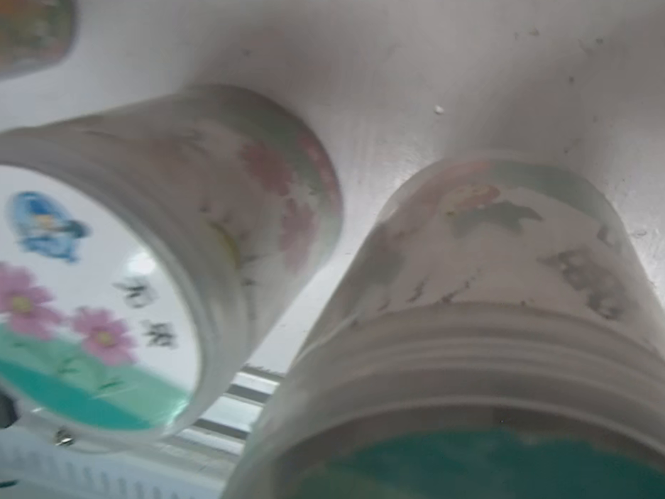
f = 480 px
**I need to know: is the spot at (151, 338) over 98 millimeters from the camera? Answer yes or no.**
Yes.

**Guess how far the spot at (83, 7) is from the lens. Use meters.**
0.198 meters.

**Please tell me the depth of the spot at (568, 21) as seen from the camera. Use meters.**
0.140 meters.

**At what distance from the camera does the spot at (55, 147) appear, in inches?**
5.2 inches.

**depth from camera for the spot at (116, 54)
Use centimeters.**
20.3 centimeters.

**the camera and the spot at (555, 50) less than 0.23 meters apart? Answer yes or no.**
Yes.

